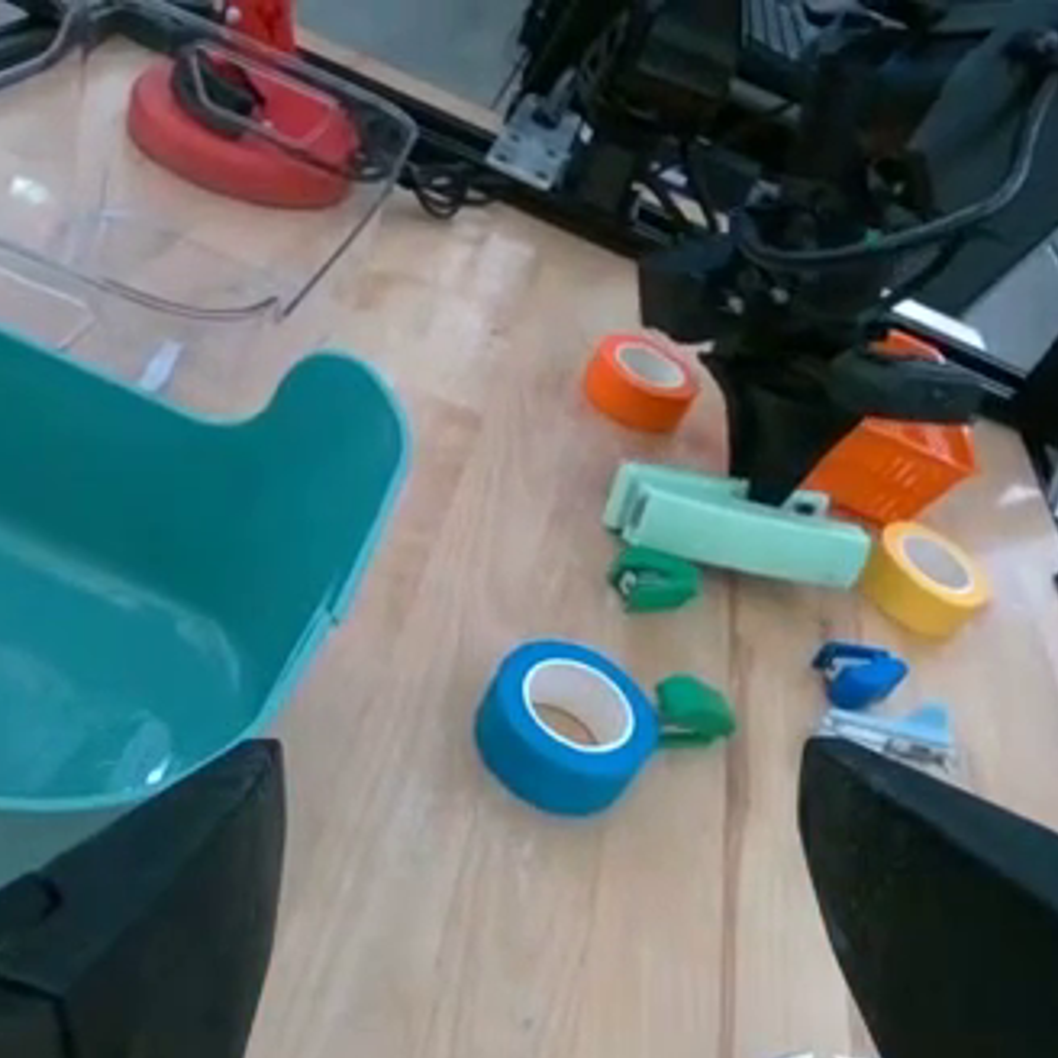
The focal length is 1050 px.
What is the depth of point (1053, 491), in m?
0.694
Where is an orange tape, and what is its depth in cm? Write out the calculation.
Pixel: (637, 375)
Edges: (591, 359), (689, 408)
Span in the image = sqrt((689 - 591)^2 + (408 - 359)^2) = 110 px
Physical span: about 6.0 cm
Distance from the camera = focal length * physical span / span in the image = 1050 * 6.0 / 110 = 57.3 cm
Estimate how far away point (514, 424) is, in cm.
53.5
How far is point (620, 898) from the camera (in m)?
0.345
